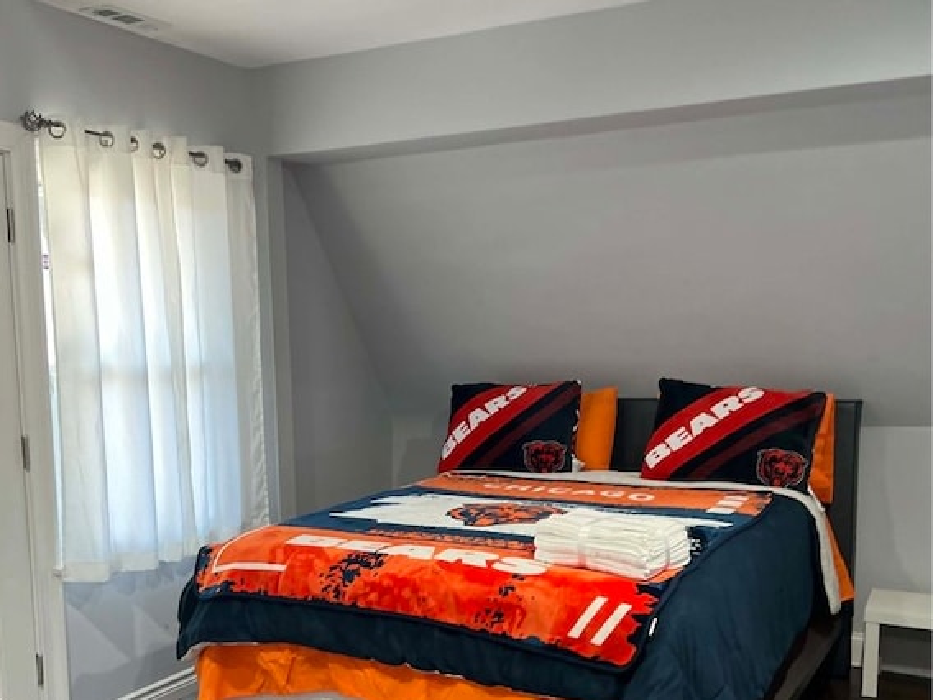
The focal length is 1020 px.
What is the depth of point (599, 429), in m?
4.324
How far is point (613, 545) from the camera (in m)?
2.604
